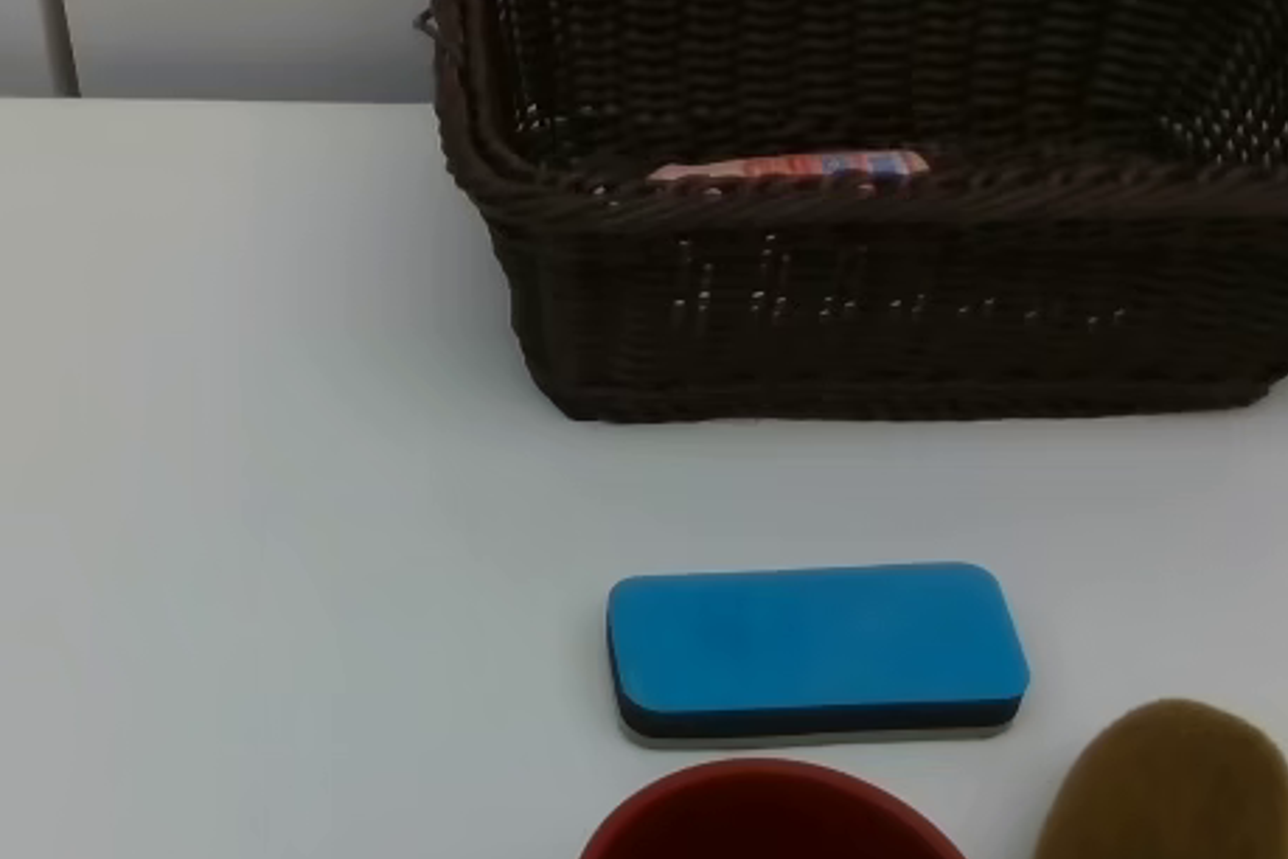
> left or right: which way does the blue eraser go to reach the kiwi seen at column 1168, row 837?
Right
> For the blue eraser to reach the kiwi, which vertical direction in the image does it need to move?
Down
